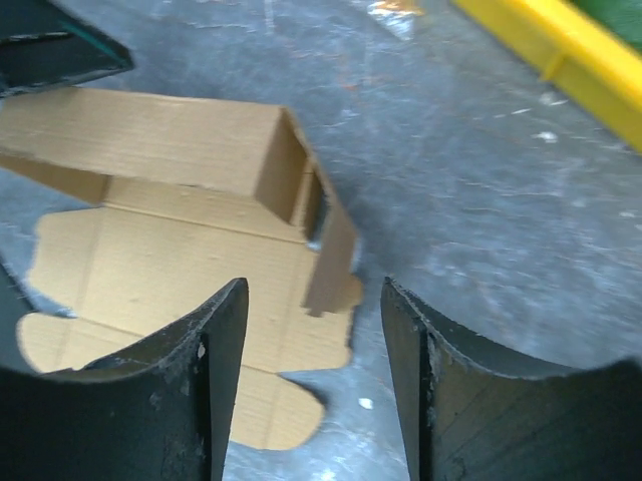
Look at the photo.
> So how far away from us is the spot at pixel [611, 127] in this picture?
A. 18 inches
B. 34 inches
C. 9 inches
D. 66 inches
C.
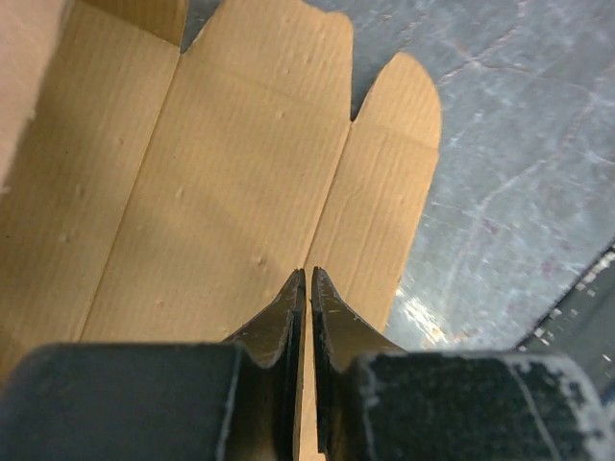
> So how far away from us is the spot at pixel [432, 313] in this picture?
A. 17 inches
B. 8 inches
B.
